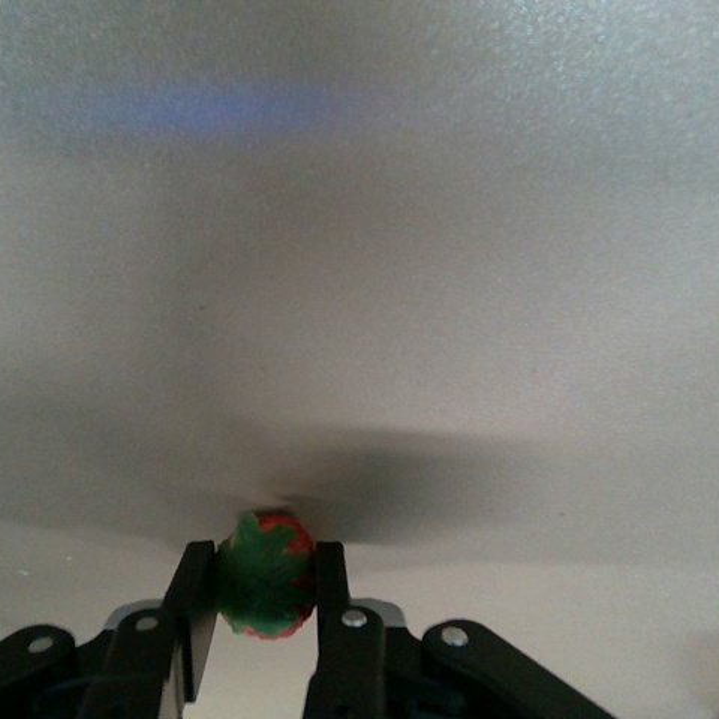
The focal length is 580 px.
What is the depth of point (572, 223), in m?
0.116
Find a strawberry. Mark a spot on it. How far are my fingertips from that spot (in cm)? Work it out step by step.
Where the fingertips would meet: pixel (265, 572), depth ≈ 16.4 cm
Strawberry: pixel (267, 595), depth ≈ 14.5 cm
Ahead = object depth − fingertip depth = 14.5 − 16.4 = -1.9 cm
Right of the fingertips ≈ 0.2 cm
Down from the fingertips ≈ -0.1 cm
Distance = √(ahead² + right² + down²) = √((-1.9)² + 0.2² + (-0.1)²) = 1.9 cm
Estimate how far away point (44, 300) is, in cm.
13.6
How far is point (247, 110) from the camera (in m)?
0.111
